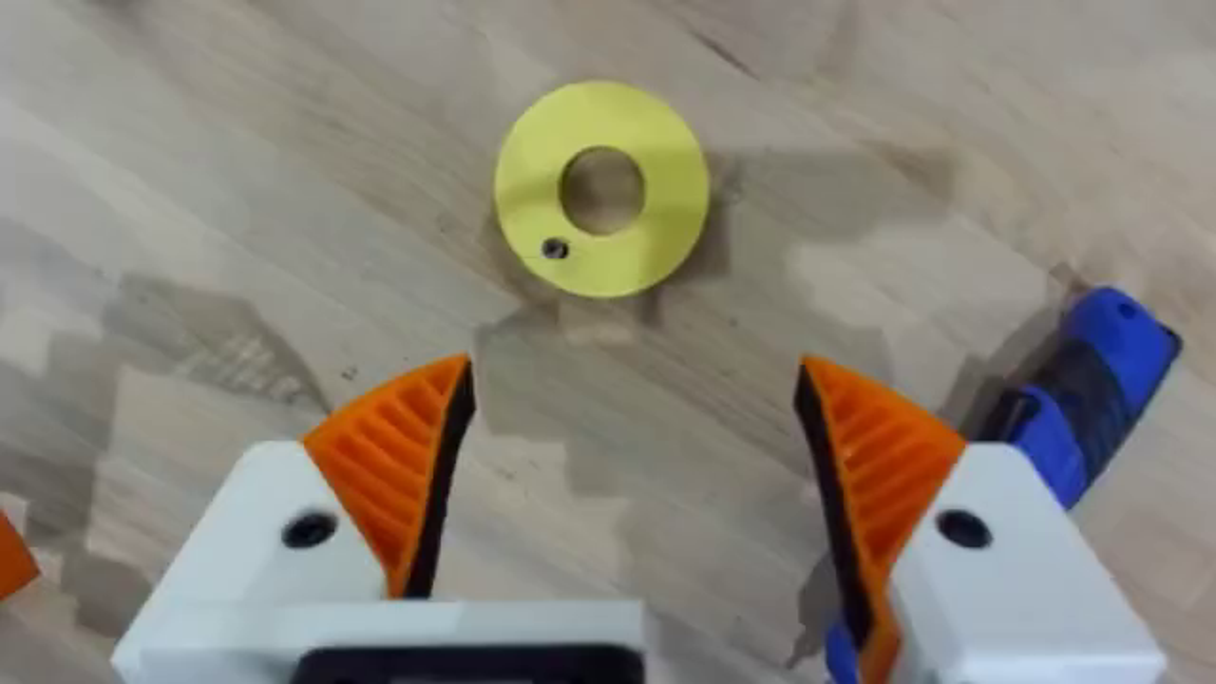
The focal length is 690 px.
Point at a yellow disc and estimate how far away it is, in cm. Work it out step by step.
Position in the image: (597, 113)
Opposite edges: (601, 82), (601, 297)
Span in pixels = 297 - 82 = 215 px
Real span ≈ 8.7 cm
Depth = focal length · real span / span in pixels = 690 · 8.7 / 215 = 27.9 cm
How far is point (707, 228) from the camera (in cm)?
30.4
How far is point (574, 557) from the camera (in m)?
0.334
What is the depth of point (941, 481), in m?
0.109
